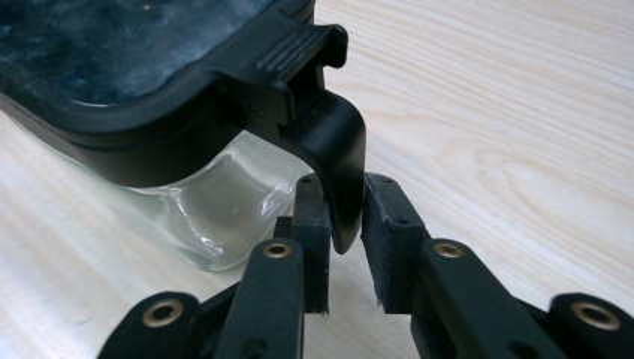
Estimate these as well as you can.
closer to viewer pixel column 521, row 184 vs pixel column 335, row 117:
pixel column 335, row 117
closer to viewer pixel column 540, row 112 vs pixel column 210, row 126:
pixel column 210, row 126
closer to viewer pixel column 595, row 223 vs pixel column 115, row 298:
pixel column 115, row 298
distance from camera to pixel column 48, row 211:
5.6 inches
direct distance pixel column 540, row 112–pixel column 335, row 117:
6.4 inches
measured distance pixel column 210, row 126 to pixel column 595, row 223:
6.6 inches
